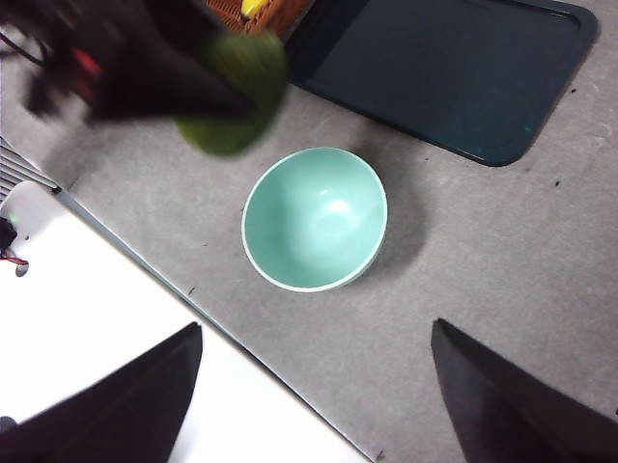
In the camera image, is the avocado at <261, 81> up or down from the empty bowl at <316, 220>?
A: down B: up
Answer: B
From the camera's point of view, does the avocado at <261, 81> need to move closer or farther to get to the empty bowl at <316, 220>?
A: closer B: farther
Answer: B
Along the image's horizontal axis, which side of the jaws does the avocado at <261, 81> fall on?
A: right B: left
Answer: B
